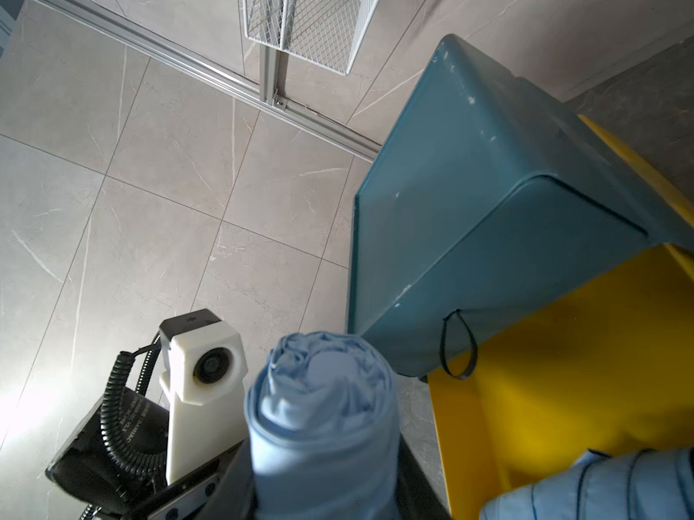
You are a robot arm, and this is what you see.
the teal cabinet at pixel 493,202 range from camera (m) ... 0.134
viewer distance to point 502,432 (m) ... 0.273
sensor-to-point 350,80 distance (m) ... 0.557
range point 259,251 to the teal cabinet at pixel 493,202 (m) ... 0.612
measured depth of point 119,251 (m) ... 0.591
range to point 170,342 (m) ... 0.135
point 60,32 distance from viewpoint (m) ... 0.569
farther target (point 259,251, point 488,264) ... point 259,251
